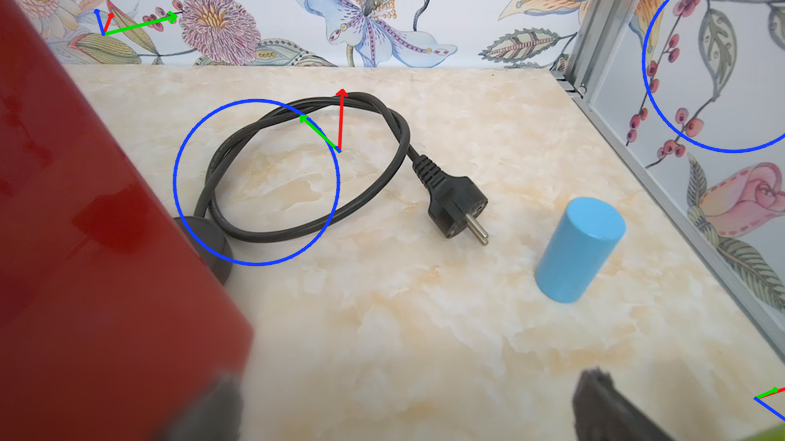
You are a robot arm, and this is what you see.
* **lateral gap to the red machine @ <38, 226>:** 8.7 centimeters to the left
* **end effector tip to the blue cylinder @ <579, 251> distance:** 13.0 centimeters
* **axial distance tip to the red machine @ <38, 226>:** 0.5 centimeters
